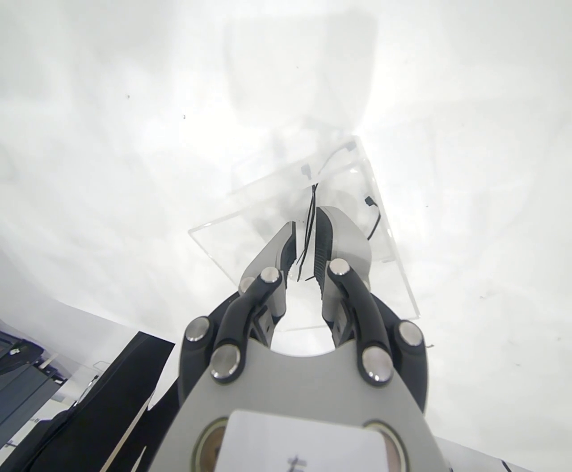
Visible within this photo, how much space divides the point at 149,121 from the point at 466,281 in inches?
9.08

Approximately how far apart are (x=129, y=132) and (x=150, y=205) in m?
0.05

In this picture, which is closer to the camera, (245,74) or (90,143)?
(245,74)

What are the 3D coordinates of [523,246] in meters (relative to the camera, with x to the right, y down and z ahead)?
(0.131, 0.016, 0.119)

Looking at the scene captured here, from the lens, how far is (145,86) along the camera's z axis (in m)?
0.11

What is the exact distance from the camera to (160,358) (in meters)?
0.73

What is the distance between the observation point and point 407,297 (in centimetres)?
15.8

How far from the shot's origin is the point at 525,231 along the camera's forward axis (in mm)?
114

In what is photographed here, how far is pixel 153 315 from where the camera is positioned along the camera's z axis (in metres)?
0.26

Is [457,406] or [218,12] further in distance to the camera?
[457,406]

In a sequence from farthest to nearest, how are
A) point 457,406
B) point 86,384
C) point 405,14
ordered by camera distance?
point 86,384 > point 457,406 > point 405,14

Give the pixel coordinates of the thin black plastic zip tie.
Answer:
(310, 222)

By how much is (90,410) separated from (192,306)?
2.222 ft

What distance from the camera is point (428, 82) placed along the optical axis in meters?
0.09

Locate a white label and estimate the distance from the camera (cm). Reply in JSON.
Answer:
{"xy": [303, 440], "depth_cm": 4.7}

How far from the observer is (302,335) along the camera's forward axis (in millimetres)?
217

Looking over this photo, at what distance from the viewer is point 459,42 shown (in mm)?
80

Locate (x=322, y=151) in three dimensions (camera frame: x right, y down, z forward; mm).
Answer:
(11, -38, 110)

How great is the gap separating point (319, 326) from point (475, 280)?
0.14 m
